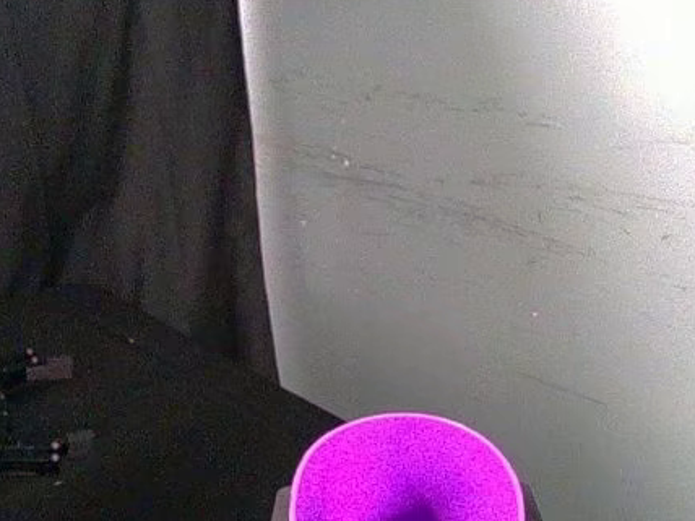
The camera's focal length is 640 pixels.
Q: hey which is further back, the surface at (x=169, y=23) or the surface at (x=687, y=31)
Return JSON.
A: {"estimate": "surface at (x=169, y=23)"}
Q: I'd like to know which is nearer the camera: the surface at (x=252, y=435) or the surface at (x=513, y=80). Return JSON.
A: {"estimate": "surface at (x=252, y=435)"}
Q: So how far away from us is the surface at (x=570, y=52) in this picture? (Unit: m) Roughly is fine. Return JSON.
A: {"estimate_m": 0.69}
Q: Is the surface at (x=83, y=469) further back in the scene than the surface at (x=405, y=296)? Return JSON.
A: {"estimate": false}
